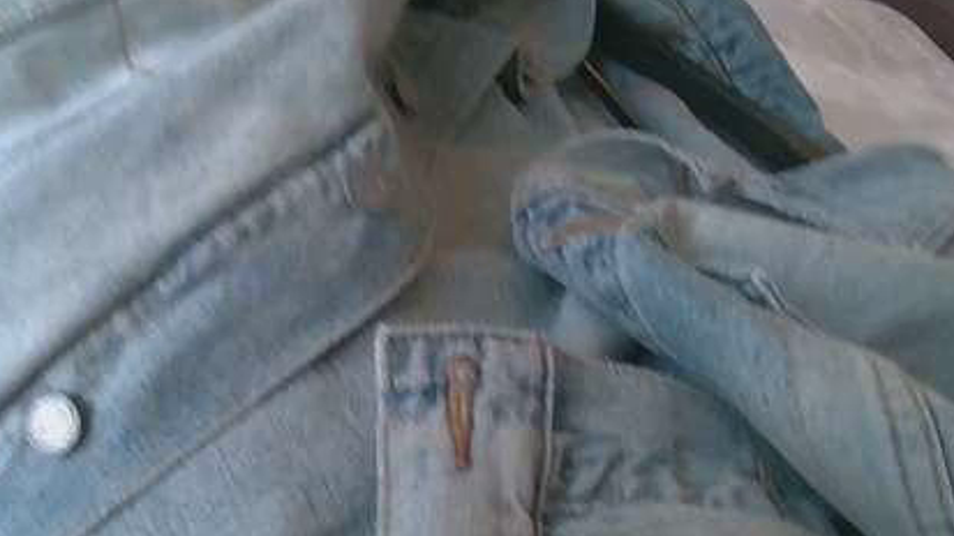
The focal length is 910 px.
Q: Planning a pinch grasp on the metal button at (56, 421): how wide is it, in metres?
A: Approx. 0.016 m.
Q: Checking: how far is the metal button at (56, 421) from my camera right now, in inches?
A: Approx. 9.1 in.
